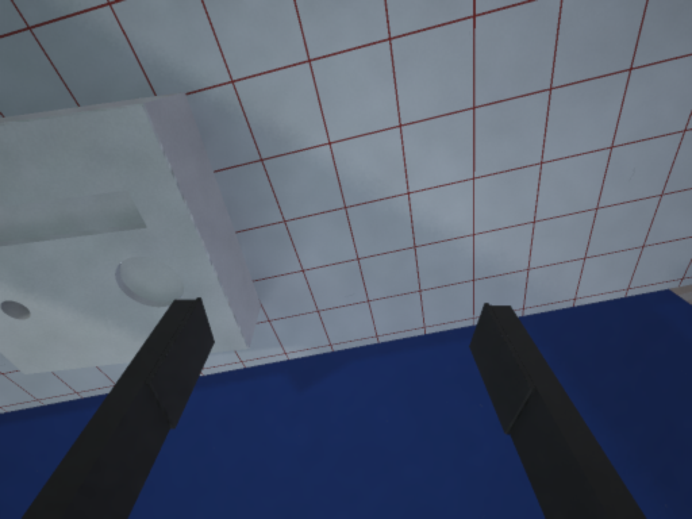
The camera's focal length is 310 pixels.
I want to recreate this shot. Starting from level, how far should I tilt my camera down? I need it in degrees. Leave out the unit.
56

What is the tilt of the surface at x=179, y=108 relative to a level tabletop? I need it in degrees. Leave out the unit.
90

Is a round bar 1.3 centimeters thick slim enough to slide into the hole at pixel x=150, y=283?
Yes

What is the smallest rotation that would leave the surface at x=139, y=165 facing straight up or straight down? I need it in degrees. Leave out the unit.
0

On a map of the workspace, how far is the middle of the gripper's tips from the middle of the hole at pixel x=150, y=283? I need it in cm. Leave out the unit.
7.4

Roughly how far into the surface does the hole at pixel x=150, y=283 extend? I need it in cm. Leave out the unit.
0.3

